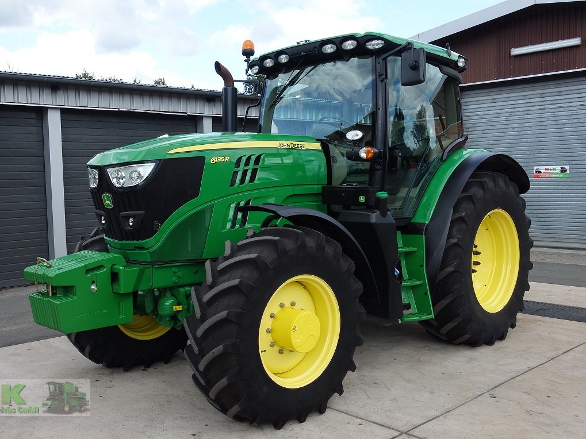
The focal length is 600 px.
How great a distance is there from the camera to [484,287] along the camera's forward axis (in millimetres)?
5369

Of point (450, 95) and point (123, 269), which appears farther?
point (450, 95)

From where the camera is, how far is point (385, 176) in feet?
14.5

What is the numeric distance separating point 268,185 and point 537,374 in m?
2.33

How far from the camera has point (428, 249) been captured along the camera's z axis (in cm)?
461

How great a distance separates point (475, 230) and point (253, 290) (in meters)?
2.34

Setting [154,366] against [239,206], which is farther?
[154,366]

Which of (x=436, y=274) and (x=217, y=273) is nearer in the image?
(x=217, y=273)

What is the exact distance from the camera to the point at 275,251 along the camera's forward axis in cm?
336

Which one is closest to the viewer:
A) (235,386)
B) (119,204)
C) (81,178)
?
(235,386)

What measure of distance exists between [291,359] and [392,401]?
73cm

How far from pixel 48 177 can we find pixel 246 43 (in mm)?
4587

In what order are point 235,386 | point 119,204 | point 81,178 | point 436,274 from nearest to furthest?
point 235,386
point 119,204
point 436,274
point 81,178

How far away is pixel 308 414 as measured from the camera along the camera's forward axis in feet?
11.7

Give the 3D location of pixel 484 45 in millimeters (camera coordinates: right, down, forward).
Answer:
(3672, -3355, 11716)

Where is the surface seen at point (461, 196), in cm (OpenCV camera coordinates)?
(134, -19, 487)

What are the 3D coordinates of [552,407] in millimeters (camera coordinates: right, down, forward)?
(1570, 1140, 3711)

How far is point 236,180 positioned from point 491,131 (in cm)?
935

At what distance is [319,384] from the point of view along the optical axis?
360cm

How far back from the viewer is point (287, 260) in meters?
3.40

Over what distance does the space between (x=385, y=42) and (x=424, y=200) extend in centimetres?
123

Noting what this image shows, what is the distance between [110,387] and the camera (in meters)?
4.16

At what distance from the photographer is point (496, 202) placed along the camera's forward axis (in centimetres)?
517
